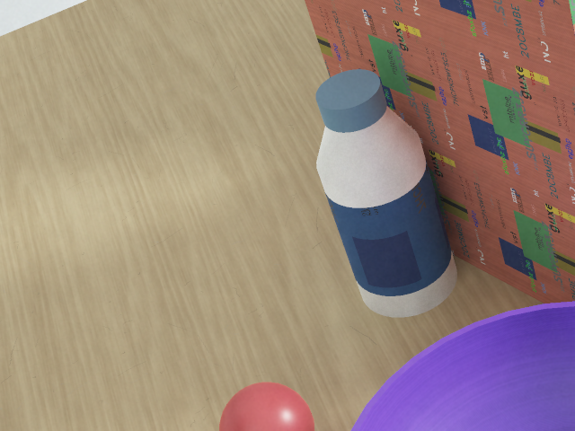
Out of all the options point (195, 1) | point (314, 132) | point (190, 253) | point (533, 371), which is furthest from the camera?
point (195, 1)

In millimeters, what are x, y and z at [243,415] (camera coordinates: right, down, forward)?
(-19, 87, 561)

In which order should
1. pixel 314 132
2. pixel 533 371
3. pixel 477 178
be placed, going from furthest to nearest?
pixel 314 132 → pixel 477 178 → pixel 533 371

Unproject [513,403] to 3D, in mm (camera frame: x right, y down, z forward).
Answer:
(96, 80, 553)

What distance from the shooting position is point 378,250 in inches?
24.04

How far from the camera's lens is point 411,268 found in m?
0.618

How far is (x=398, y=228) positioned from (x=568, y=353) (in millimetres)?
100

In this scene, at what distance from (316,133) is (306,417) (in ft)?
0.822

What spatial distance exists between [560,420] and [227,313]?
0.651ft

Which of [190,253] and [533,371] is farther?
[190,253]

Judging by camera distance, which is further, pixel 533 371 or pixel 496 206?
pixel 496 206

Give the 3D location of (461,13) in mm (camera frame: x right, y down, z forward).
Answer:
(70, -82, 525)

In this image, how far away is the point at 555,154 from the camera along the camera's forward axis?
0.533 m

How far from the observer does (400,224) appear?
0.601 meters

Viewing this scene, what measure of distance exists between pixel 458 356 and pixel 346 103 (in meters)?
0.121

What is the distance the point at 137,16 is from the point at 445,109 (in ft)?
1.404

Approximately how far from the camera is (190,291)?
70.0 centimetres

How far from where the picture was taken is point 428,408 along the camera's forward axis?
1.796ft

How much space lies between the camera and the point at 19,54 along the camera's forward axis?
0.963 meters

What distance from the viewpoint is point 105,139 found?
840mm

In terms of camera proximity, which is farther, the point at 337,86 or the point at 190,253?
the point at 190,253

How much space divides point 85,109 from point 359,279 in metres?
0.312

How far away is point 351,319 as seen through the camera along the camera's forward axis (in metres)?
0.648
